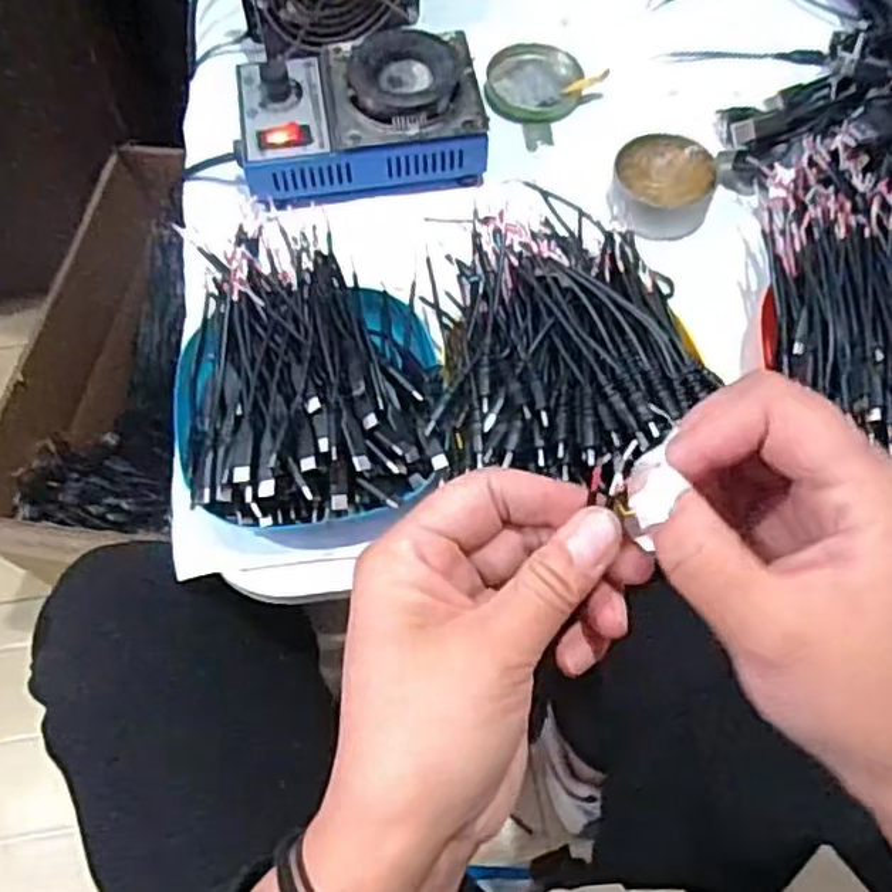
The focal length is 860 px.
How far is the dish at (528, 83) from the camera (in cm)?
58.9
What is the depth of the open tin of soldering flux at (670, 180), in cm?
53.7
